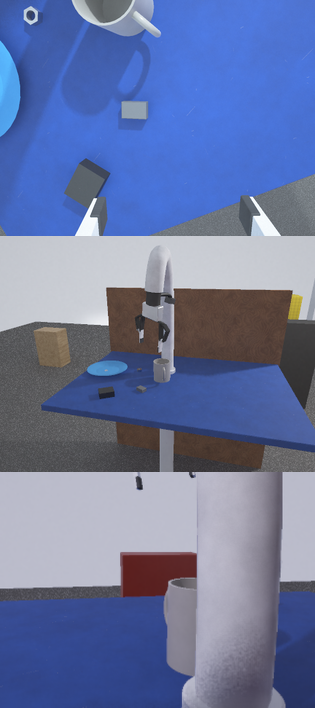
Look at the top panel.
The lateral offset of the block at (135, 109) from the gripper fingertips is 4.7 cm to the left.
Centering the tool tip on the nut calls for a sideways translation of 22.7 cm to the left.
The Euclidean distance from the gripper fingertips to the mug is 33.1 cm.
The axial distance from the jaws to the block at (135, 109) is 24.4 cm.
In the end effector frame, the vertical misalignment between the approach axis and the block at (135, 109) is 1.4 cm up.
